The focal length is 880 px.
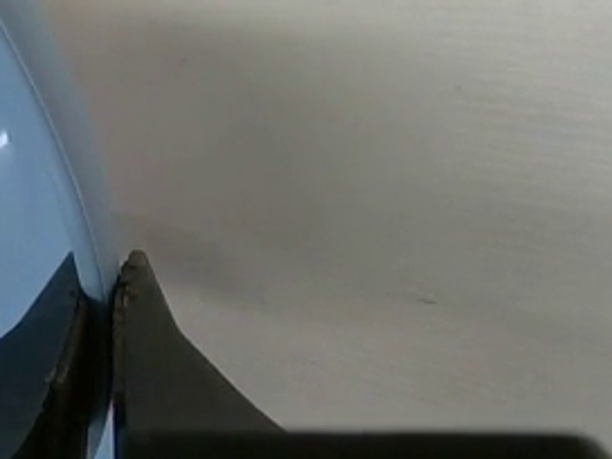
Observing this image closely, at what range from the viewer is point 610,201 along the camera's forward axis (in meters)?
0.316

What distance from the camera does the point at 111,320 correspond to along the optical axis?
0.370 ft

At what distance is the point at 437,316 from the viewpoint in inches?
13.64

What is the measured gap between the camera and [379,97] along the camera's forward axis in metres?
0.332

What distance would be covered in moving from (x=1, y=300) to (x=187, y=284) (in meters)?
0.211

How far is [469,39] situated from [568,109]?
0.132 ft

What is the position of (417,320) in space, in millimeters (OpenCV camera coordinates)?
(41, 34, 349)

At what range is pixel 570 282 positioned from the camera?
1.073 feet

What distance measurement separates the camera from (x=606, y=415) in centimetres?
33.4

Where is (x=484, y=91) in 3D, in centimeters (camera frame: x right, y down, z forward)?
(6.1, -4.9, 32.0)

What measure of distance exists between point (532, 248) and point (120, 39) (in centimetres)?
18.0

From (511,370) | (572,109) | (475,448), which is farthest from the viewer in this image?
(511,370)

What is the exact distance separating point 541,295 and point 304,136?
0.102 meters

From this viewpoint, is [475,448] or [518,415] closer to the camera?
[475,448]

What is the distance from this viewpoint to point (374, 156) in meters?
0.339

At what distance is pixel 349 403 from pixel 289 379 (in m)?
0.027

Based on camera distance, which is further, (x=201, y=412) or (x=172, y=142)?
(x=172, y=142)

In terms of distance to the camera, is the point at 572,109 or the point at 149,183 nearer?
the point at 572,109

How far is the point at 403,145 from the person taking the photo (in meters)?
0.334

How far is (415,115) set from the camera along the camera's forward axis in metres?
0.330

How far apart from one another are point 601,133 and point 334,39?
97mm

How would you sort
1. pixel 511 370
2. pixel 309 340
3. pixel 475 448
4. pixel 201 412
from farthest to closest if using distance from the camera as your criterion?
1. pixel 309 340
2. pixel 511 370
3. pixel 201 412
4. pixel 475 448

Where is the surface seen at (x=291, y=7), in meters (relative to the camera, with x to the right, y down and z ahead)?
(-0.006, -0.084, 0.333)
